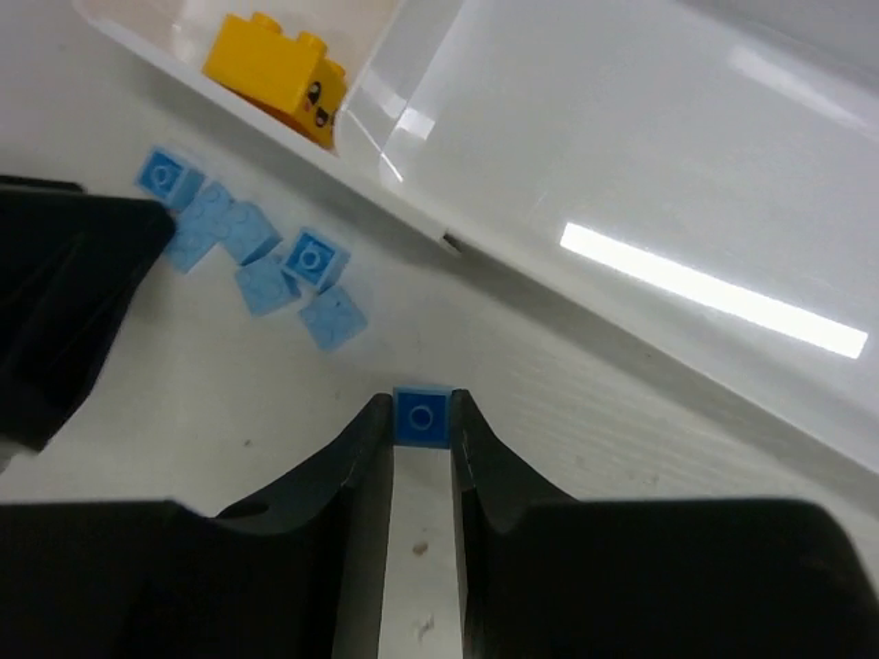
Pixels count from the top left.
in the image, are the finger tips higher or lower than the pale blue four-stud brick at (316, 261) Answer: lower
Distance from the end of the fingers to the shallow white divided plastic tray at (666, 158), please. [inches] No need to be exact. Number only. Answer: 4
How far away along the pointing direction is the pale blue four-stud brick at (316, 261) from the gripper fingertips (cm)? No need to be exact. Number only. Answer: 5
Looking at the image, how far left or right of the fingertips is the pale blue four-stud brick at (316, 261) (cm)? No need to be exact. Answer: left: 4
